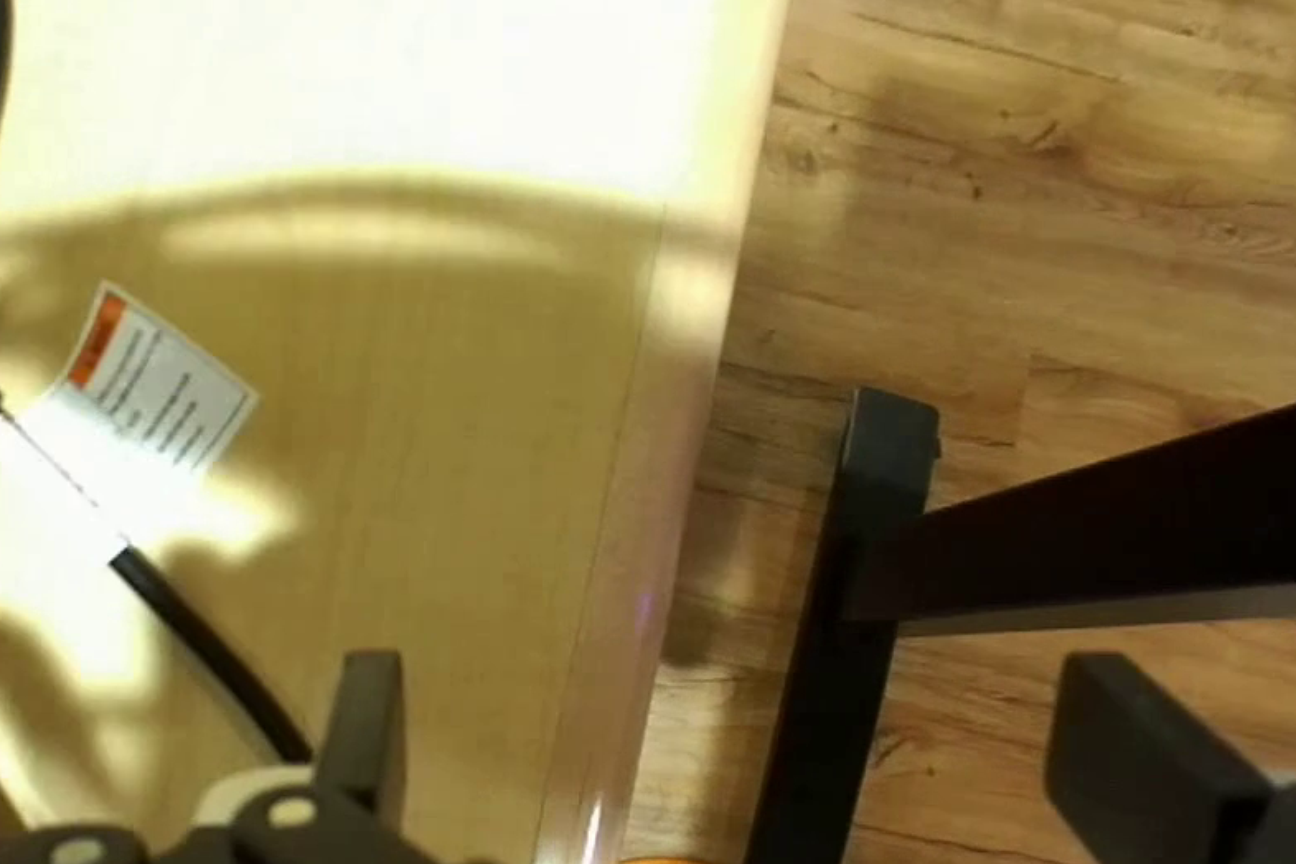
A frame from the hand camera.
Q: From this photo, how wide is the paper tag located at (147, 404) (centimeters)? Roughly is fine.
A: 4
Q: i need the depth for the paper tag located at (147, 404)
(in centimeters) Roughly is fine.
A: 32
